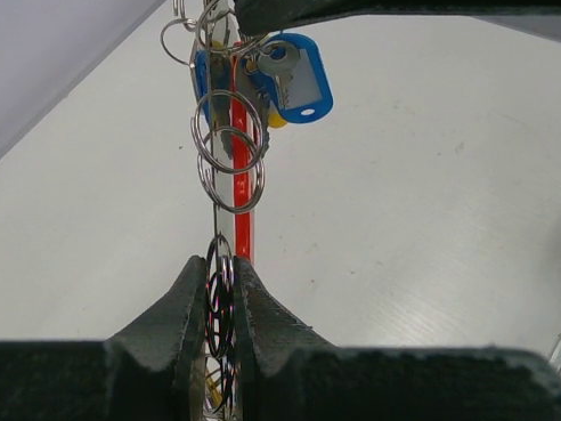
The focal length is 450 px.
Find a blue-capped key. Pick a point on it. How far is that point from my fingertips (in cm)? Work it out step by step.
Where the fingertips would meet: pixel (224, 264), depth ≈ 14.9 cm
Blue-capped key: pixel (290, 71), depth ≈ 11.8 cm
Forward = object depth - fingertip depth = 11.8 - 14.9 = -3.1 cm
Right of the fingertips ≈ 1.7 cm
Down from the fingertips ≈ -5.5 cm
Total distance = sqrt(forward^2 + right^2 + down^2) = sqrt((-3.1)^2 + 1.7^2 + (-5.5)^2) = 6.5 cm
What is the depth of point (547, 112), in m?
0.514
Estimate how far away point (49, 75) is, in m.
0.703
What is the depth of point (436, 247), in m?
0.470
